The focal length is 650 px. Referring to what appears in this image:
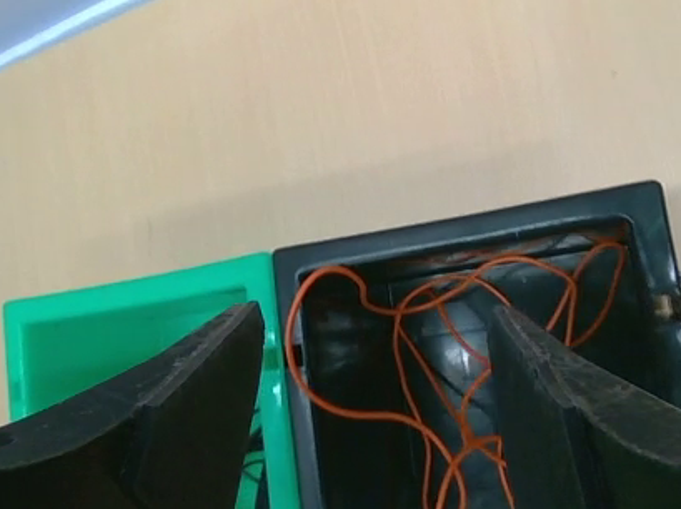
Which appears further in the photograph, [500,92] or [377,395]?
[500,92]

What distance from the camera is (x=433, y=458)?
0.820 feet

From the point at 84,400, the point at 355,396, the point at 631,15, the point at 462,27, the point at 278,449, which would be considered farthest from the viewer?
the point at 462,27

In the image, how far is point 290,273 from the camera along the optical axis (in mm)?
193

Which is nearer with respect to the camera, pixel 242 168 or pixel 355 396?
pixel 355 396

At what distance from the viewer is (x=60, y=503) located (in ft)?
0.210

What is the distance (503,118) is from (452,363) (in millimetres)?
100

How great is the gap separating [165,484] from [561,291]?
7.14 inches

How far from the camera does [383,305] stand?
25.0 cm

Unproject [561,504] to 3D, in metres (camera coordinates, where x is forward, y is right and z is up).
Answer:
(0.081, 0.028, -0.032)

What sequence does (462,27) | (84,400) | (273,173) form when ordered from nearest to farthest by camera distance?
1. (84,400)
2. (462,27)
3. (273,173)

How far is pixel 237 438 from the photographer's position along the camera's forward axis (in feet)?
0.421

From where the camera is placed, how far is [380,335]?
24.3 centimetres

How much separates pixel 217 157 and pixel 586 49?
0.173 m

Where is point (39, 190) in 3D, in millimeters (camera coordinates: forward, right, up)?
(365, -162, 35)

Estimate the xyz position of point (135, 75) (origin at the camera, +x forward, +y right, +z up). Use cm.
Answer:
(34.1, -10.4, 9.1)

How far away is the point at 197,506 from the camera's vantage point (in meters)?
0.104

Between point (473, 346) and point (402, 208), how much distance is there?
6.6 centimetres

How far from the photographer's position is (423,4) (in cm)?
27.6

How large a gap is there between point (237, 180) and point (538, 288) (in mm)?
149

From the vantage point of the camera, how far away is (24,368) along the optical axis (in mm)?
249

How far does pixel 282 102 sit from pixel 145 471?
0.239 metres

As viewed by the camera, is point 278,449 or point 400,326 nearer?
point 278,449
